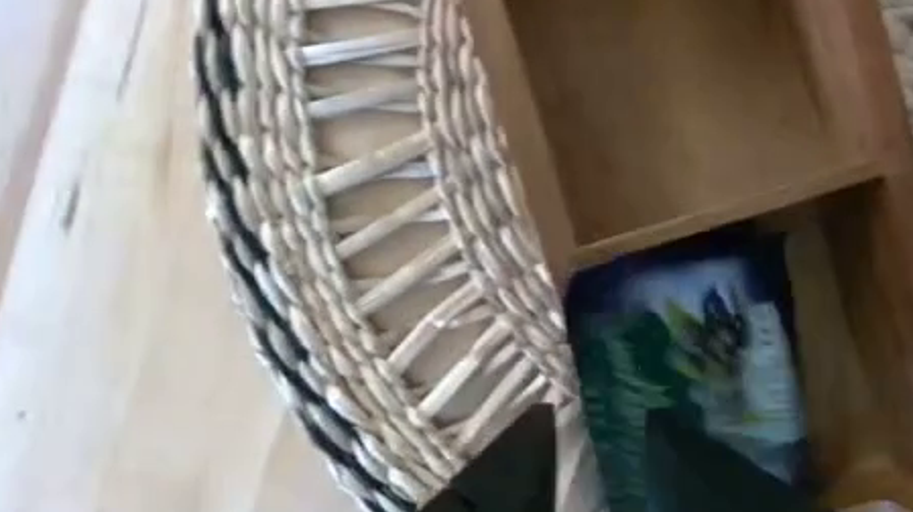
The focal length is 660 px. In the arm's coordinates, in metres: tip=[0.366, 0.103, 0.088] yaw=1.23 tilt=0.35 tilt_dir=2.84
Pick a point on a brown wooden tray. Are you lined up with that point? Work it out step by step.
Brown wooden tray: at (698, 100)
Spot straight below the gripper: (605, 426)
Offset right in the picture ≈ 0.026 m
Offset up in the picture ≈ 0.076 m
Picture right, in the arm's axes = (cos(yaw), sin(yaw)) = (cos(1.23), sin(1.23)) = (0.334, 0.942)
Picture up, in the arm's axes = (-sin(yaw), cos(yaw)) = (-0.942, 0.334)
Move = offset right · picture right + offset up · picture up = 0.026 · (0.334, 0.942) + 0.076 · (-0.942, 0.334) = (-0.063, 0.050) m
Target = tip + move = (0.366, 0.103) + (-0.063, 0.050) = (0.303, 0.153) m
Length of the move = √((-0.063)² + 0.050²) = 0.080 m
Lined up (within 0.02 m)? 0.080 ≥ 0.02, so no
